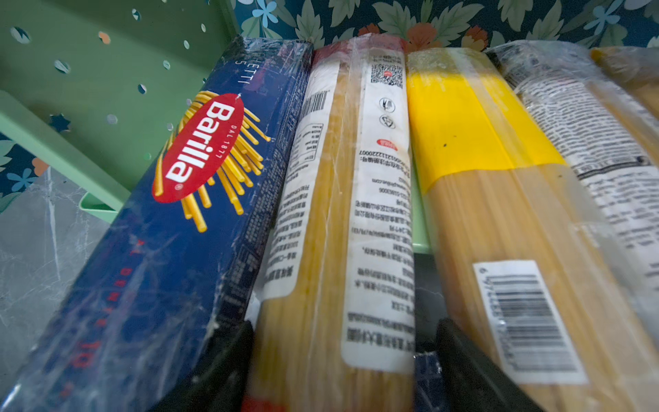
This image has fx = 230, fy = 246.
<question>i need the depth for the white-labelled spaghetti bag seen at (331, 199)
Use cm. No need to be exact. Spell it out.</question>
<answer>Eleven centimetres</answer>
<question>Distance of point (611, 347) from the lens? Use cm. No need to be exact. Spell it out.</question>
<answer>Eight centimetres</answer>
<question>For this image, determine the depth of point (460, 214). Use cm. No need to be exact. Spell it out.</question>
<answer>Eleven centimetres</answer>
